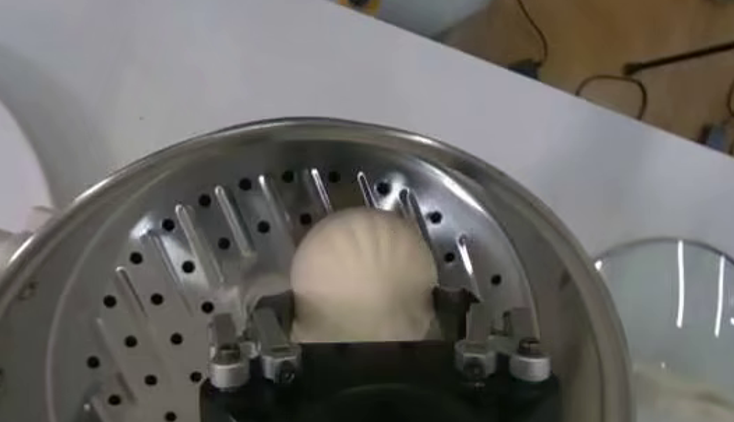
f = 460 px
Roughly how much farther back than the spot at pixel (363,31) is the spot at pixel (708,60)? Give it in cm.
Roughly 85.9 cm
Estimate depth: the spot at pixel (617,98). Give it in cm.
Roughly 121.1 cm
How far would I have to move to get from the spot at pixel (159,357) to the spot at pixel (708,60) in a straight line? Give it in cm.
Roughly 150.4 cm
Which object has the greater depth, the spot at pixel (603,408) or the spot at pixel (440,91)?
The spot at pixel (440,91)
